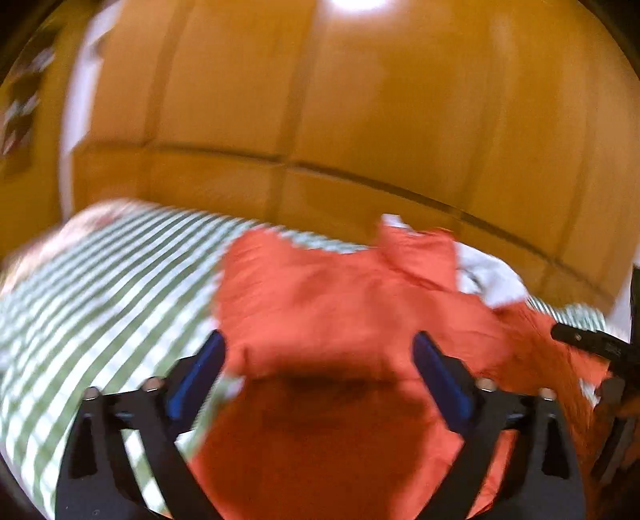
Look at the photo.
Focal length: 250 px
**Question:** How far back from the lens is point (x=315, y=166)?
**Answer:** 42.3 cm

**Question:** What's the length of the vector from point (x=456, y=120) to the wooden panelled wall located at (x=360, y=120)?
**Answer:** 18.6 cm

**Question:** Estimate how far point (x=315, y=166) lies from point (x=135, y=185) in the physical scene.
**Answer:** 43.1 cm

